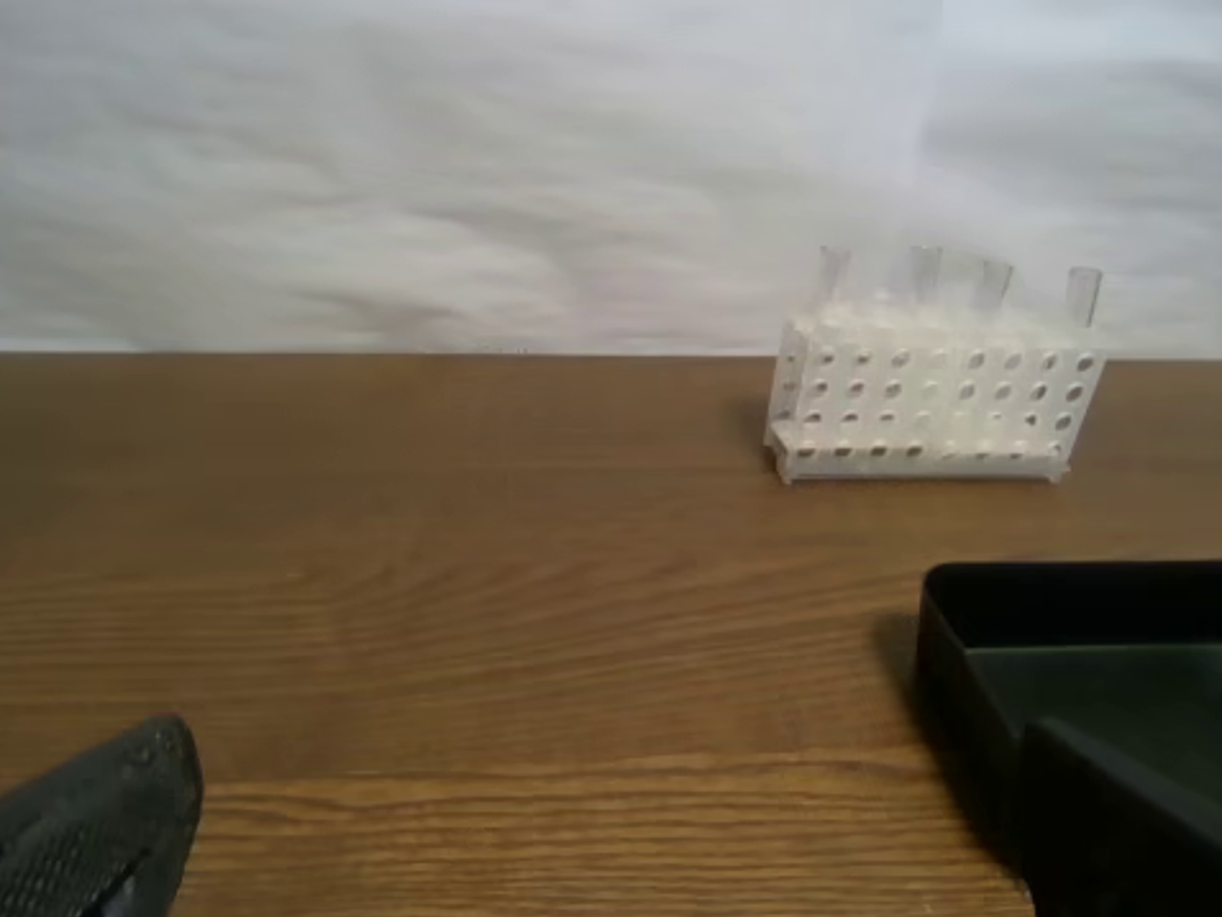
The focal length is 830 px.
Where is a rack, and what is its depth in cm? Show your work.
Pixel: (933, 398)
Opposite edges: (774, 365), (1102, 365)
Span in pixels = 1102 − 774 = 328 px
Real span ≈ 18.2 cm
Depth = focal length × real span / span in pixels = 830 × 18.2 / 328 = 46.1 cm
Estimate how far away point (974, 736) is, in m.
0.305
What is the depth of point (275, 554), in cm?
40.5
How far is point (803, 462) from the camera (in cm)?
47.8
